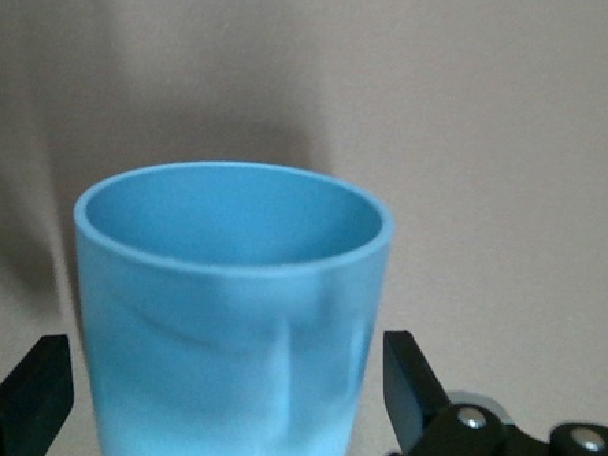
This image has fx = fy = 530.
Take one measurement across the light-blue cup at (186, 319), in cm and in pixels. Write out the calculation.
Physical size ≈ 7.4 cm
Opposite edges: (82, 319), (374, 319)
Apparent size = 374 − 82 = 292 px
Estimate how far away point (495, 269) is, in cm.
20.1
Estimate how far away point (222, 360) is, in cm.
11.2
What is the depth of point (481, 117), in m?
0.19
